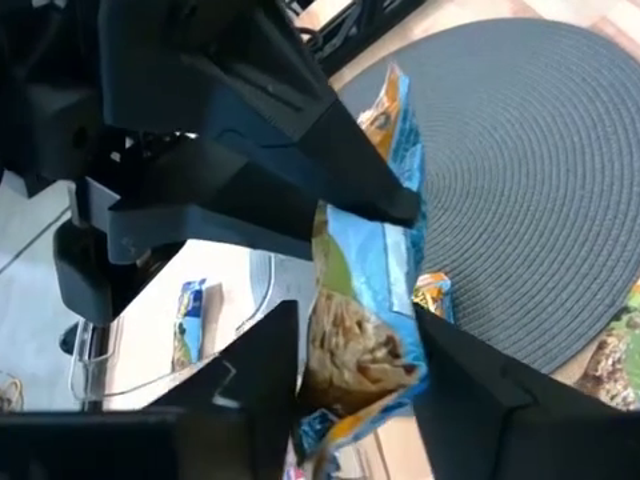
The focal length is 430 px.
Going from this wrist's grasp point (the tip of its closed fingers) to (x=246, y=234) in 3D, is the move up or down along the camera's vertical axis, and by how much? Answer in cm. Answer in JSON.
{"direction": "up", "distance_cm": 2.2}

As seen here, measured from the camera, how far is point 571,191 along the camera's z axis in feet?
1.02

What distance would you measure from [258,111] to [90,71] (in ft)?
0.17

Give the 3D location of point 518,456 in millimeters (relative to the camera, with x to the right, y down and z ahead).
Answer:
(26, 28, 56)

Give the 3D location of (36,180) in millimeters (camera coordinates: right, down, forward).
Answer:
(-83, -17, 123)

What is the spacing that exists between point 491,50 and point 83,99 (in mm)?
408

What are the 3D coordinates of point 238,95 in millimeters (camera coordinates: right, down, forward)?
(-19, -33, 98)

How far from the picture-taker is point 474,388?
6.7 cm

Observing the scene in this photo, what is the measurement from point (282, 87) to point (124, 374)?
0.56 meters

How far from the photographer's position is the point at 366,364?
84 millimetres

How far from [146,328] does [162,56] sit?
0.55 metres

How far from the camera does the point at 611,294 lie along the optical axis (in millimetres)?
269

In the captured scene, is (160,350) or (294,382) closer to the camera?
(294,382)

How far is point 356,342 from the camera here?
3.36 inches

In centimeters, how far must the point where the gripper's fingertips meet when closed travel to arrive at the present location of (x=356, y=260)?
2.0

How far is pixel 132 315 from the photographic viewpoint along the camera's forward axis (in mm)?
614

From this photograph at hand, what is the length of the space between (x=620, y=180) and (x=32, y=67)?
1.091ft

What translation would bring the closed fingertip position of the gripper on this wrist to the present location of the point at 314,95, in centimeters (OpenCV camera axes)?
(-0.9, -5.8, 0.3)

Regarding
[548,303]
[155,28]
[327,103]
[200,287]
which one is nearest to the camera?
[155,28]

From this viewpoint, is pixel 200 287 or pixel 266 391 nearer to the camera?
pixel 266 391

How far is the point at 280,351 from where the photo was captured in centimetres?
7.7

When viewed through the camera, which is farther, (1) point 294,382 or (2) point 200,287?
(2) point 200,287

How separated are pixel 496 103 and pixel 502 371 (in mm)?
369

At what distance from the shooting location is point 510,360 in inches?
2.91

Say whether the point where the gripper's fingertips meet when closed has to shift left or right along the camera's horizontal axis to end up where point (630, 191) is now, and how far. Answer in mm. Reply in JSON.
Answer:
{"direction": "right", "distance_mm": 197}

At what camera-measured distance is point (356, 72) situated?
536 mm

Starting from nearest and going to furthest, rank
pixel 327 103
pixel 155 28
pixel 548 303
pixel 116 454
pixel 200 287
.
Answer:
pixel 116 454 < pixel 155 28 < pixel 327 103 < pixel 548 303 < pixel 200 287
